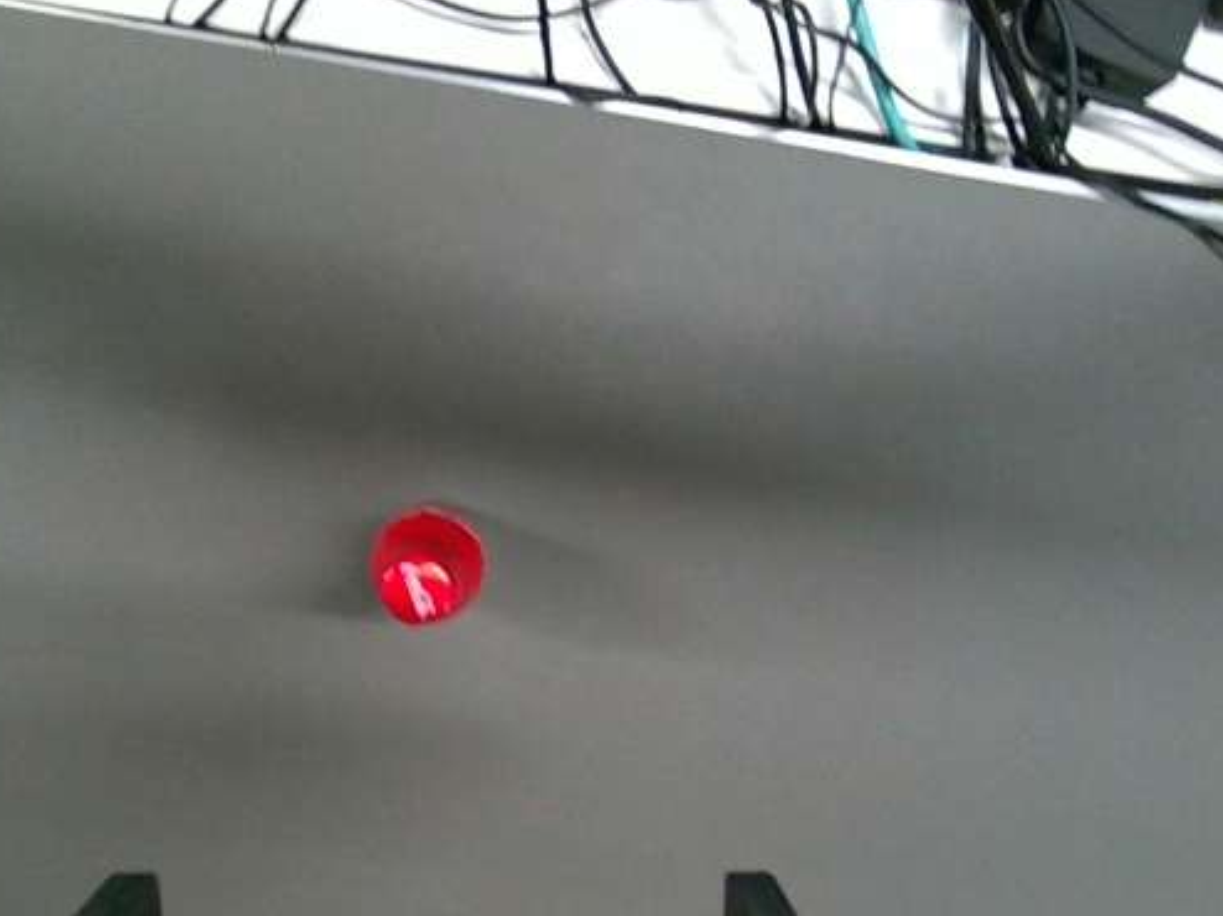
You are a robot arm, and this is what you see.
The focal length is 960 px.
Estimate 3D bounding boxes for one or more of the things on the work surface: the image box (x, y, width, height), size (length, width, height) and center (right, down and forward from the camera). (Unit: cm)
1. red cup: [369, 505, 116, 121], [4.4, 3.8, 18.0], [-8.1, 4.3, 43.1] cm

